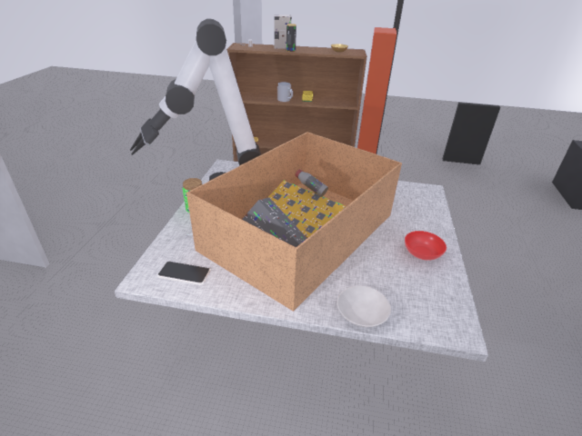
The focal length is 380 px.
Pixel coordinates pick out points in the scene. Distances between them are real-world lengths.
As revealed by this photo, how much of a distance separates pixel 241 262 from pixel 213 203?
23.6 cm

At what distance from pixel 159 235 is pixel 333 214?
1.933ft

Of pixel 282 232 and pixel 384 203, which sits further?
pixel 384 203

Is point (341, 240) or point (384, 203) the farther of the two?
point (384, 203)

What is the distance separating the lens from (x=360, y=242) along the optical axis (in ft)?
4.187

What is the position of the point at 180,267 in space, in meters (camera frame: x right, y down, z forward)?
(-0.335, 0.150, 1.156)

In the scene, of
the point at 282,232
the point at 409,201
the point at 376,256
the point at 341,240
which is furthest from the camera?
the point at 409,201

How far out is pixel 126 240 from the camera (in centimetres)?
251.0

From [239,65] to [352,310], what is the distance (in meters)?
1.792

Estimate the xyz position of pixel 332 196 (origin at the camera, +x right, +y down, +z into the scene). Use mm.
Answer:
(165, -85, 1524)

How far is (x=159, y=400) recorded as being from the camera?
1639 mm

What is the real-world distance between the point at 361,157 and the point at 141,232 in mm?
1764

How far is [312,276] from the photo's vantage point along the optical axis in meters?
1.054

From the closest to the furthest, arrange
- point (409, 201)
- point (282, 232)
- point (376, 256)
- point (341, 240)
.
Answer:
1. point (282, 232)
2. point (341, 240)
3. point (376, 256)
4. point (409, 201)

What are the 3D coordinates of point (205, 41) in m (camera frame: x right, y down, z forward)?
(-0.269, -0.553, 1.195)

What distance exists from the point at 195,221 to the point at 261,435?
3.154 feet

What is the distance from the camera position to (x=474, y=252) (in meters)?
2.521

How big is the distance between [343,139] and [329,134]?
0.096 meters

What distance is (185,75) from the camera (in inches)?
49.51

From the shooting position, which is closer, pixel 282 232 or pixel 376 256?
pixel 282 232

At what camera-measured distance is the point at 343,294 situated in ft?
3.483

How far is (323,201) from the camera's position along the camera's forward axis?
4.281 ft

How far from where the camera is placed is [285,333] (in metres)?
1.941
